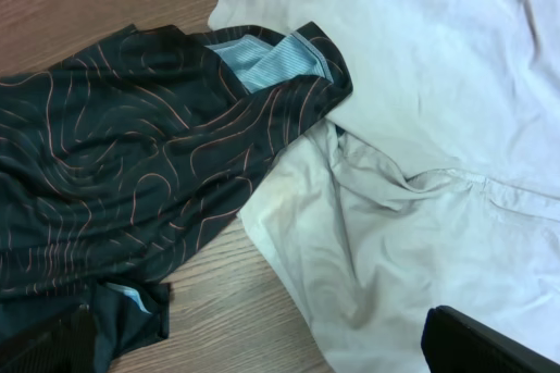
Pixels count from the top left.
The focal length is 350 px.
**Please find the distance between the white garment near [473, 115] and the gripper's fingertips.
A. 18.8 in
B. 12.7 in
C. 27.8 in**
B

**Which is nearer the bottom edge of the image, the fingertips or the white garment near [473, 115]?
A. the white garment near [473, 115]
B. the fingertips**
B

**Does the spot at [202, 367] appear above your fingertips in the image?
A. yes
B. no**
B

